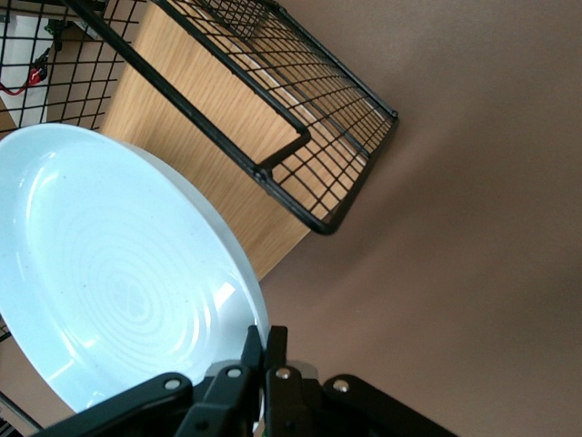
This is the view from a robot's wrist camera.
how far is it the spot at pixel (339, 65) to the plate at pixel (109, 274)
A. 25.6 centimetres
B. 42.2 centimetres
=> A
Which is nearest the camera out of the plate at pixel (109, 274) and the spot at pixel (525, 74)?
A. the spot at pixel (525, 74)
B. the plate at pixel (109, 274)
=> B
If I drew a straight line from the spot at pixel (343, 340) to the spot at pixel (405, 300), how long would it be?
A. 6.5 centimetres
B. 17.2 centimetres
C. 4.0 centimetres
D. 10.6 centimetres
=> D
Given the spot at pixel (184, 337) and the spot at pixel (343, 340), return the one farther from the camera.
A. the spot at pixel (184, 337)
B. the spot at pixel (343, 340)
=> B
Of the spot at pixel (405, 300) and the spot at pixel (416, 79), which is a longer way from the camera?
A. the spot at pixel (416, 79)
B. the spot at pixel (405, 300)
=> B
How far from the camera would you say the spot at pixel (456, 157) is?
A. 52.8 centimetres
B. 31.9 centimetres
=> B
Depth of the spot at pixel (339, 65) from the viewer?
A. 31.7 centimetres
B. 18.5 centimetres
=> A
